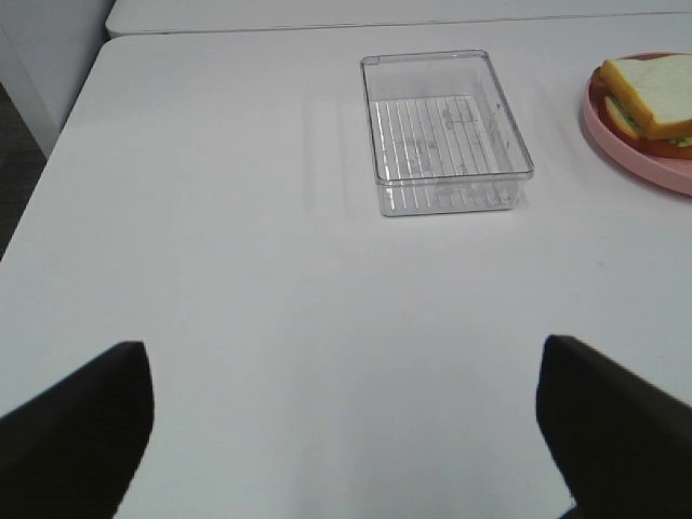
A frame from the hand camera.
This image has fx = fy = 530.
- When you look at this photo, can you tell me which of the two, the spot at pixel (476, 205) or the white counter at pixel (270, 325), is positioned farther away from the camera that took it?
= spot at pixel (476, 205)
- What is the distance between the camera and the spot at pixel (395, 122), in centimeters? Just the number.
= 56.8
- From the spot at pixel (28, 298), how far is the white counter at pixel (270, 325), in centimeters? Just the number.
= 19.7
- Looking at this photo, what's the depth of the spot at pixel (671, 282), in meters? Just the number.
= 0.429
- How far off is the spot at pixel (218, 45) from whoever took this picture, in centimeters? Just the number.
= 66.8
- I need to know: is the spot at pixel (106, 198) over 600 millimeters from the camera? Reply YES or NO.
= NO
